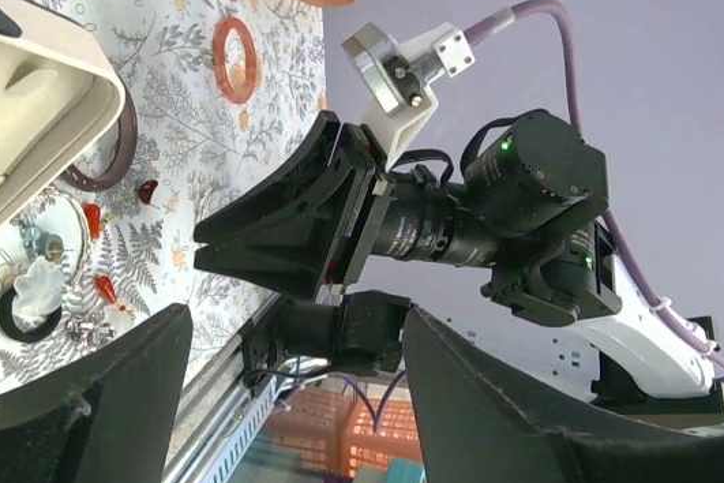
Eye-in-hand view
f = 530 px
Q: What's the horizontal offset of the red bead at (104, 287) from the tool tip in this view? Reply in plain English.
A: Something like 12.1 centimetres to the left.
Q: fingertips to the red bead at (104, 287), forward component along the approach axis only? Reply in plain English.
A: The red bead at (104, 287): 11.2 centimetres.
